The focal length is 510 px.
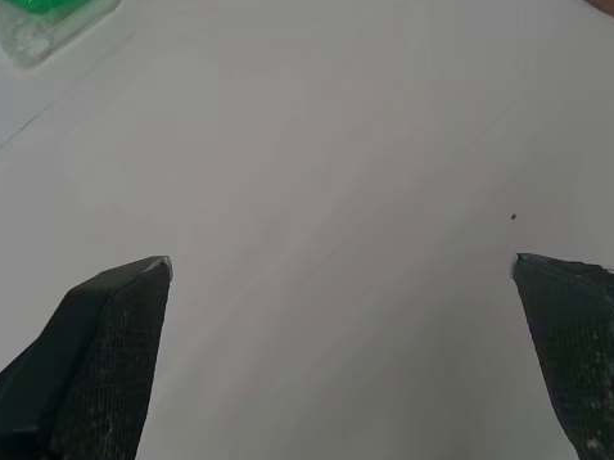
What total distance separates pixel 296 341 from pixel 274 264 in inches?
1.35

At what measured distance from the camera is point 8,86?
288 millimetres

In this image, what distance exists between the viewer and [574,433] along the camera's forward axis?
0.082 m

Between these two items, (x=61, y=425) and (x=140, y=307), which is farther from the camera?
(x=140, y=307)

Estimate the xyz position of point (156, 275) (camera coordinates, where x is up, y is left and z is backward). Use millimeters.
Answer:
(-8, 28, -93)

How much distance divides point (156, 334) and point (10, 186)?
20.9 centimetres

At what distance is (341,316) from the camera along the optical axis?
0.592ft

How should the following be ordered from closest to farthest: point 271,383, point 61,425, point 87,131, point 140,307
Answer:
point 61,425
point 140,307
point 271,383
point 87,131

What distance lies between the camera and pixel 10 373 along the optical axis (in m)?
0.062

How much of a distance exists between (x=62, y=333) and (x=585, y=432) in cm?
7.9

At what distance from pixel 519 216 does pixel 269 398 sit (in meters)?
0.106

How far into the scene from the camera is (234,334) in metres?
0.187

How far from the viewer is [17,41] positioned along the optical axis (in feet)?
0.981

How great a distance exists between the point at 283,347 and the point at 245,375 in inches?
0.64

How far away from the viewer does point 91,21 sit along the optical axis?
295 millimetres

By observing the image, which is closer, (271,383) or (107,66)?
(271,383)

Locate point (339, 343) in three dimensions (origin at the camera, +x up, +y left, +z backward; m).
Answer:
(-0.039, -0.011, -0.174)

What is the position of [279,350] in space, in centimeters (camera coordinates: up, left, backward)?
(-4.3, 1.0, -17.9)

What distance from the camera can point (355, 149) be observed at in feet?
0.710

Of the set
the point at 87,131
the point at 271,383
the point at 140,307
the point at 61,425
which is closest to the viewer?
the point at 61,425

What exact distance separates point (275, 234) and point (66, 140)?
0.134 m

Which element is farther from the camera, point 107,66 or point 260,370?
point 107,66

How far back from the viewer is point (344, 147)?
0.716ft
